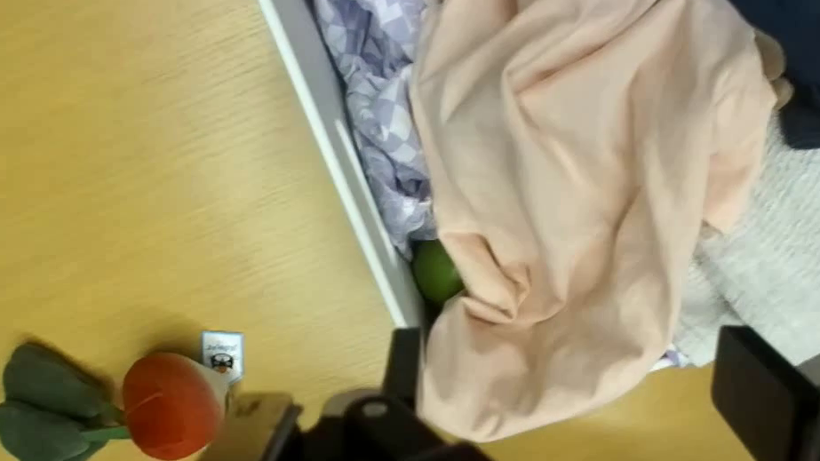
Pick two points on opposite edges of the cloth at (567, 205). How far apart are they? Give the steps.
True span: about 17.2 cm
Edge pixels: (434, 205), (742, 205)
Span in the image = 742 - 434 = 308 px
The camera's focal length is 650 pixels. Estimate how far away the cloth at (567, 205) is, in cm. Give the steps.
Depth = focal length * true span / span in the image = 650 * 17.2 / 308 = 36.3 cm
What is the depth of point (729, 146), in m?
0.337
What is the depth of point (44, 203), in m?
0.473
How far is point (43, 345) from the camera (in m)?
0.515
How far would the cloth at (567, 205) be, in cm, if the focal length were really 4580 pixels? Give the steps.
Depth = focal length * true span / span in the image = 4580 * 17.2 / 308 = 255.8 cm
